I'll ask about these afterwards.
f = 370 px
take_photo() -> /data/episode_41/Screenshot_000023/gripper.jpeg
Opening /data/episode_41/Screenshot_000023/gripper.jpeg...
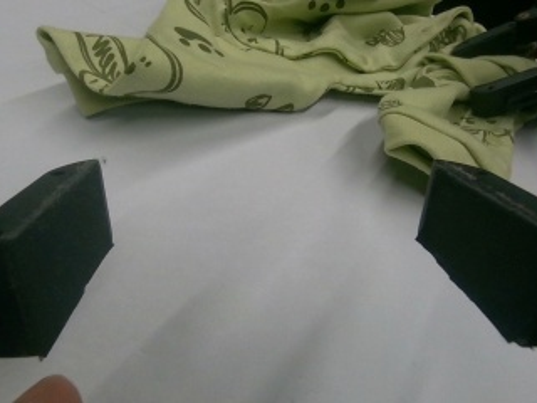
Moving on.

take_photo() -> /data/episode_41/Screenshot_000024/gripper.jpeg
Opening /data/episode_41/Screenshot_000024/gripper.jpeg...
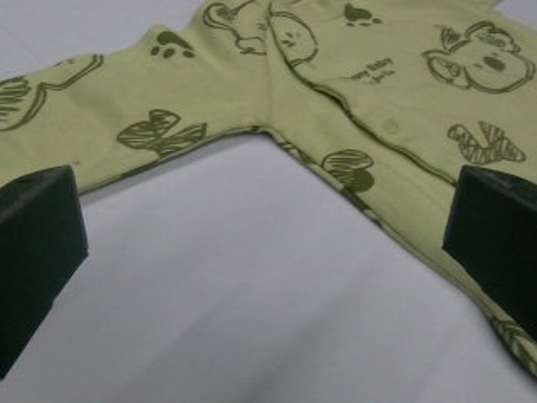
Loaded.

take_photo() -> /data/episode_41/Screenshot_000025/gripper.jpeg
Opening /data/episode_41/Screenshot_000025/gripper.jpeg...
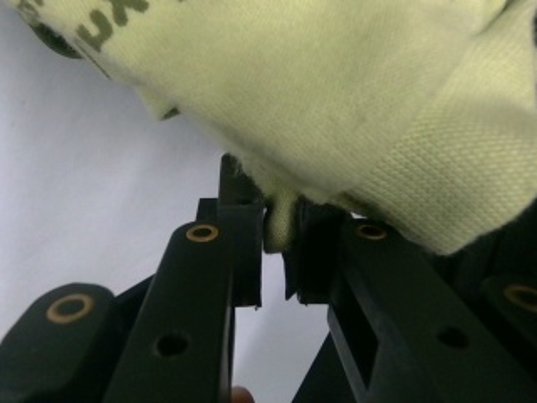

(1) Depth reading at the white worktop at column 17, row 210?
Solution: 11.5cm.
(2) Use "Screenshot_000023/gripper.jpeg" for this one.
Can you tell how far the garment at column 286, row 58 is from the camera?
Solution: 24.9cm.
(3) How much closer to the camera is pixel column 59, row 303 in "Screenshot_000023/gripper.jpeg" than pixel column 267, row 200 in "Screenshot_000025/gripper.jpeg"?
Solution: 2.1cm.
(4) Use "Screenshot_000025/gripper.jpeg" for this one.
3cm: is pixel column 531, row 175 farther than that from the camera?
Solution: Yes.
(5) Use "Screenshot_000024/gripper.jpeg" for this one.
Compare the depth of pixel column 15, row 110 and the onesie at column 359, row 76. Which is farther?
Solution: The onesie at column 359, row 76.
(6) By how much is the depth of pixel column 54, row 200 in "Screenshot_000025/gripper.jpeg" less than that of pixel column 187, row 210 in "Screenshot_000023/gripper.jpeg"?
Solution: 3.4cm.
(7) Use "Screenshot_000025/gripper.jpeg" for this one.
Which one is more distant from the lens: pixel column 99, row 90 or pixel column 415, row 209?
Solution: Pixel column 99, row 90.
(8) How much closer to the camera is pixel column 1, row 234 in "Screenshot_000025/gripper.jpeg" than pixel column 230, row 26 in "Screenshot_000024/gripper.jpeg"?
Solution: 11.7cm.
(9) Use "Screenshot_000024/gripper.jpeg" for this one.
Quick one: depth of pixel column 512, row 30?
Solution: 28.6cm.
